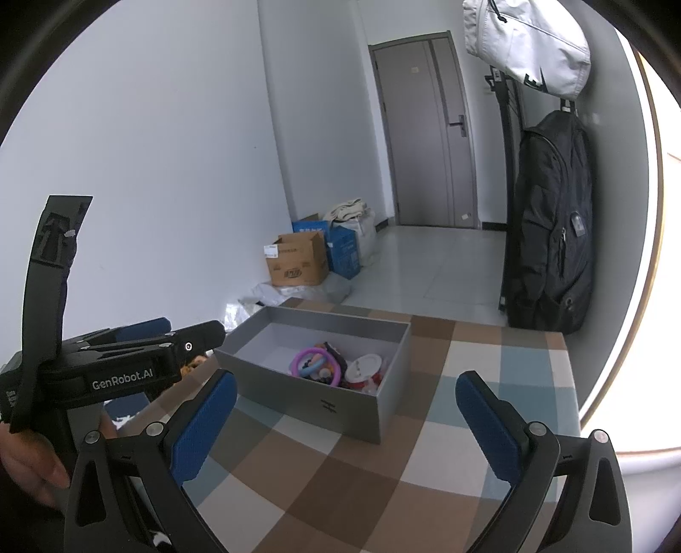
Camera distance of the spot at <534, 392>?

19.5cm

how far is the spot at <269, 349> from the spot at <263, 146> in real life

122.0cm

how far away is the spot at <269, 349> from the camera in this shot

32.3cm

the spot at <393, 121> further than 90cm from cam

yes

